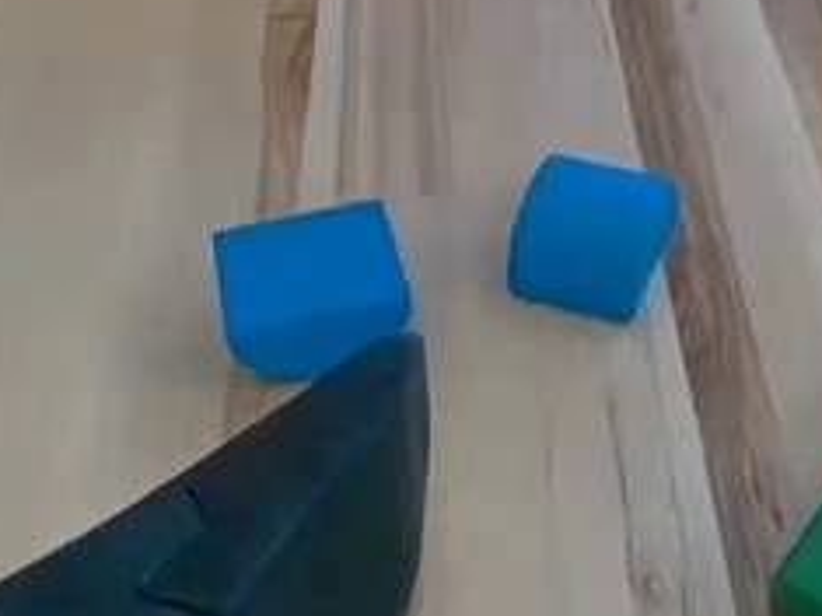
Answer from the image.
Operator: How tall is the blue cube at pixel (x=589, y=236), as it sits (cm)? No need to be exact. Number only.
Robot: 2
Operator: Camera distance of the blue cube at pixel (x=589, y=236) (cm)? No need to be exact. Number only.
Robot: 25
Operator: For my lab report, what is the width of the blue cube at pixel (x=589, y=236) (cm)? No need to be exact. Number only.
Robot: 3
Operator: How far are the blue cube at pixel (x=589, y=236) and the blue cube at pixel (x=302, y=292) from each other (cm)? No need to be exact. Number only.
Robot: 6
